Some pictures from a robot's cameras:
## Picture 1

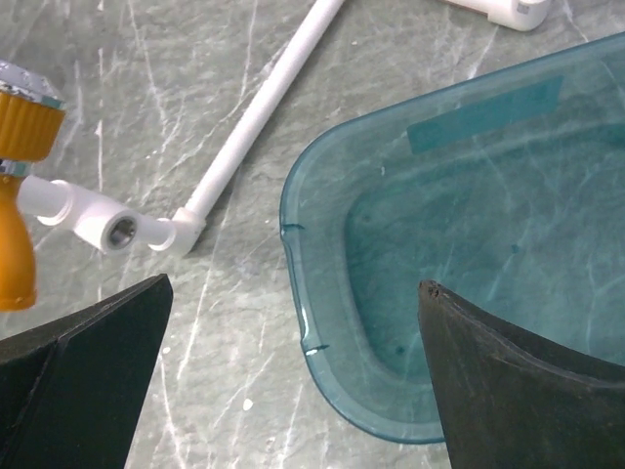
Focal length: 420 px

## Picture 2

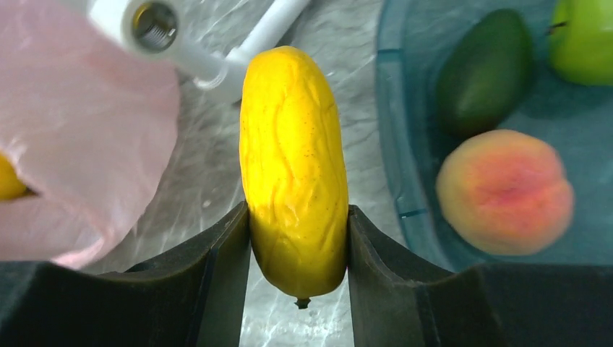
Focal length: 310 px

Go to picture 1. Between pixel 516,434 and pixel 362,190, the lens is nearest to pixel 516,434.
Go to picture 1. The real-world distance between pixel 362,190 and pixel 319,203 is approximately 1.8 inches.
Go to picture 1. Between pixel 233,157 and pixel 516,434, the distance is 15.9 inches.
